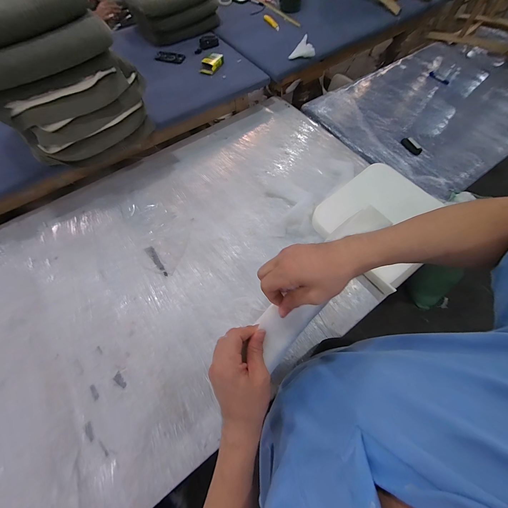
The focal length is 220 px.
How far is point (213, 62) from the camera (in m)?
1.200
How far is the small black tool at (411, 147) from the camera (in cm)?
110.8
